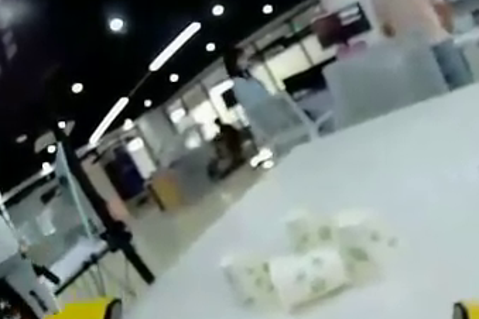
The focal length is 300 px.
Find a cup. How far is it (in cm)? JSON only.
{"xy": [304, 277], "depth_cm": 32.5}
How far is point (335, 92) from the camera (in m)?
1.152
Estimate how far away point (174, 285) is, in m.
0.574
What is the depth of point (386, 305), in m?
0.280
